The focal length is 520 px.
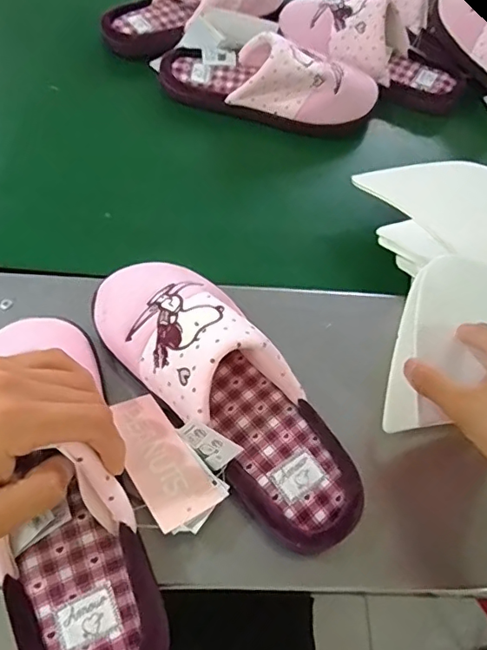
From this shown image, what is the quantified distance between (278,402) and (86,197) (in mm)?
294

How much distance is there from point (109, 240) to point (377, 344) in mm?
276

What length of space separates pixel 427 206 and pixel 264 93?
0.221 meters

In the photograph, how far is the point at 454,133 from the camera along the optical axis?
0.655 m

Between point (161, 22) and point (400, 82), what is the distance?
308 millimetres

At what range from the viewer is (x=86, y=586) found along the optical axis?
30.4 cm

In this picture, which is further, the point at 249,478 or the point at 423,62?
the point at 423,62

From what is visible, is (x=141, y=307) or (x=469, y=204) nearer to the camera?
(x=141, y=307)

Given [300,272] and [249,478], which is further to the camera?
[300,272]

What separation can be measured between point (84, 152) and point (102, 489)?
14.71 inches

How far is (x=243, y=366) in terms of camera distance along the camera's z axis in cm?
39.9

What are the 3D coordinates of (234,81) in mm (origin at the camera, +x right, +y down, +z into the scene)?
(-10, -285, 602)

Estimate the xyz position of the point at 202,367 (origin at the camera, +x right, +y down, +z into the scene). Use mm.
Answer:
(-26, 27, 332)

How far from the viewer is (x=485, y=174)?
20.55 inches

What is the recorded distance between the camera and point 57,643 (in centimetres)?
29.1

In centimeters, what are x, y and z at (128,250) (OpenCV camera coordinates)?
(-11.4, -7.4, 51.6)

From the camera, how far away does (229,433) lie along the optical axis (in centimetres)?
36.8

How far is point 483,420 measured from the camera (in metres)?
0.320

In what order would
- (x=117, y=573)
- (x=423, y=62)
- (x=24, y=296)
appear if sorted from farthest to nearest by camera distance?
(x=423, y=62), (x=24, y=296), (x=117, y=573)

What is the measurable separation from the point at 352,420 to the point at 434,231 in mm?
206

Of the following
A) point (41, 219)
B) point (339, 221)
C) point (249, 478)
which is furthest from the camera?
point (339, 221)

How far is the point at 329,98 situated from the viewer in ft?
1.890

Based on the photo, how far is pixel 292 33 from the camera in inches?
25.57
